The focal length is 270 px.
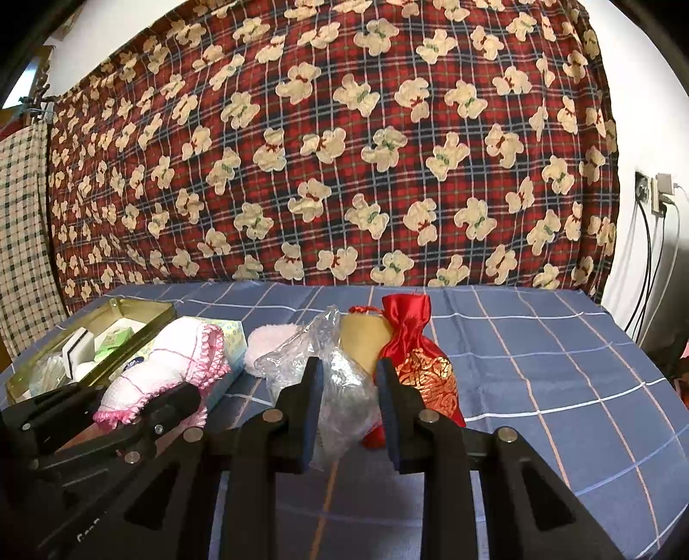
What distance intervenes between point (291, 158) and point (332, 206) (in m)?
0.11

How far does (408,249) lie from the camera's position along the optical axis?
43.9 centimetres

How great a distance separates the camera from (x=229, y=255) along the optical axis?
47.2cm

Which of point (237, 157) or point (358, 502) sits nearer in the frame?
point (358, 502)

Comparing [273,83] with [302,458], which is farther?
[273,83]

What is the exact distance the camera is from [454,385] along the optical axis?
0.17 m

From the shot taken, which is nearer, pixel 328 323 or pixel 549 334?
pixel 328 323

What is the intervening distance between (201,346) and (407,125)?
40.3 cm

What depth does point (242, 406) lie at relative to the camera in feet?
0.69

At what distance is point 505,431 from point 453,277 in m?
0.41

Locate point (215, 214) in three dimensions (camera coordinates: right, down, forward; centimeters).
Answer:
(-24.6, -15.3, 43.3)

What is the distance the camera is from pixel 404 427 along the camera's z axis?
0.246 ft

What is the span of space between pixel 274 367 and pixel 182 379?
0.185 feet

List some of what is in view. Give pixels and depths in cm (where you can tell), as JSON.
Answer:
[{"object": "red satin pouch", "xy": [414, 358], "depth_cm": 17.8}, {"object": "blue checked cloth", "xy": [538, 366], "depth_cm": 23.1}, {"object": "clear plastic bag", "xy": [327, 379]}, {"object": "yellowish sponge", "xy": [362, 340], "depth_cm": 20.4}]

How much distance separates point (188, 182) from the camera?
40.2 cm

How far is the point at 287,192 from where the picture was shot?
40.9cm

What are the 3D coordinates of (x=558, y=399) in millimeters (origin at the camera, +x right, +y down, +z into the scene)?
(205, 100, 182)

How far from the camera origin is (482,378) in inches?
9.11
